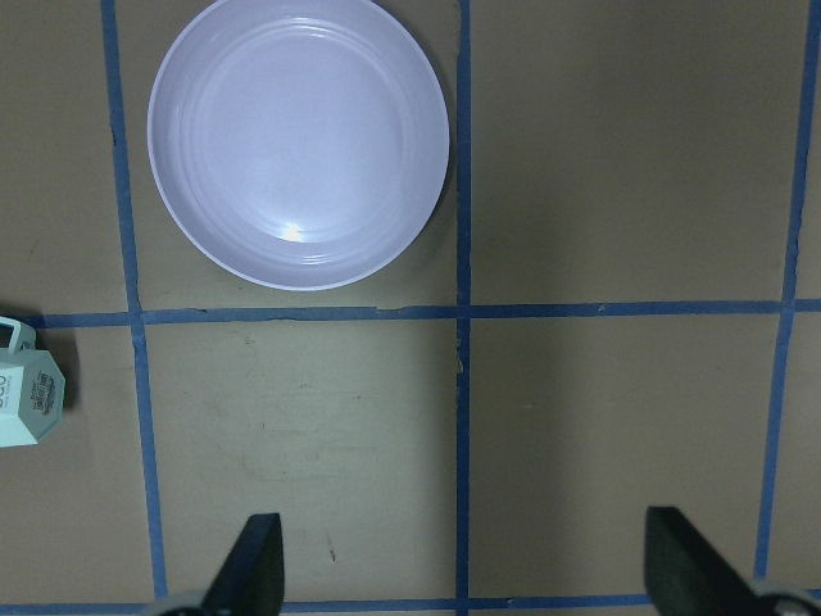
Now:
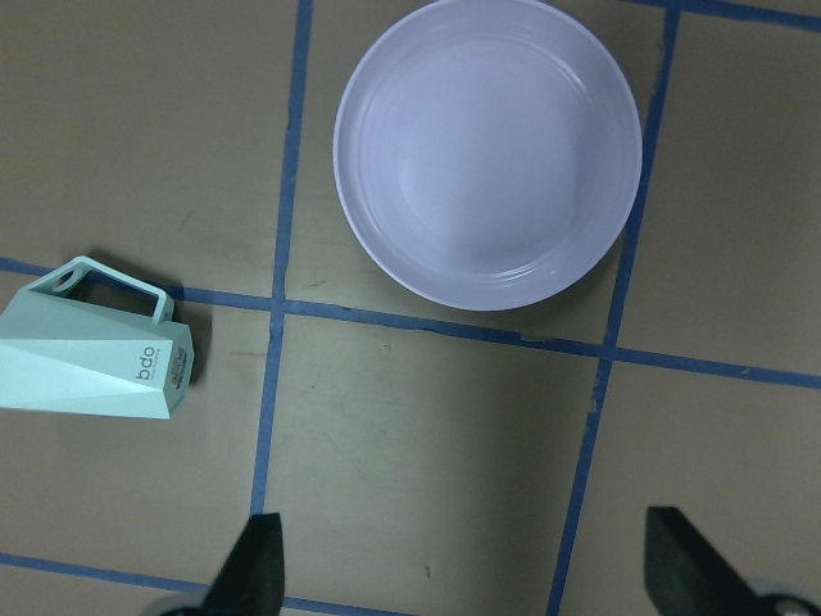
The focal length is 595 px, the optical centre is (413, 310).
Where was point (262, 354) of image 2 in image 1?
[130, 368]
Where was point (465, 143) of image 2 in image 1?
[282, 131]
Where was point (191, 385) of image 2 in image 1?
[67, 409]
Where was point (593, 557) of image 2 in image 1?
[492, 515]
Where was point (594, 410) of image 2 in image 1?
[461, 369]
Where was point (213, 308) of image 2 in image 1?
[75, 331]
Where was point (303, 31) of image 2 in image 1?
[109, 50]
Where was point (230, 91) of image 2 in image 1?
[50, 119]
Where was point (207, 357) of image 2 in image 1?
[78, 379]
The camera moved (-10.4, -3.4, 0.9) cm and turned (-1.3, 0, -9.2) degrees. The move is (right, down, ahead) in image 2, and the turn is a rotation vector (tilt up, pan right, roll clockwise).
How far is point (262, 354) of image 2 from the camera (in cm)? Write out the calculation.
Same point in image 1: (130, 368)
Lens distortion: small
Without the rotation = (130, 368) rotated by (1.3, 0, 9.2) degrees = (126, 309)
Disparity in x = 126 - 262 = -136 px
Pixels from centre = 126 - 413 = -287 px
Depth = (focal length × move right - pixels from centre × move ahead) / disparity = (595 × (-10.4) - (-287) × 0.9) / (-136) = (-6188 - (-258.3)) / (-136) = -5929.7 / (-136) = 43.6 cm
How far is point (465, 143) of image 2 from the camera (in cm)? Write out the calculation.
Same point in image 1: (282, 131)
Lens distortion: small
Without the rotation = (282, 131) rotated by (1.3, 0, 9.2) degrees = (313, 97)
Disparity in x = 313 - 465 = -152 px
Pixels from centre = 313 - 413 = -100 px
Depth = (focal length × move right - pixels from centre × move ahead) / disparity = (595 × (-10.4) - (-100) × 0.9) / (-152) = (-6188 - (-90)) / (-152) = -6098 / (-152) = 40.1 cm
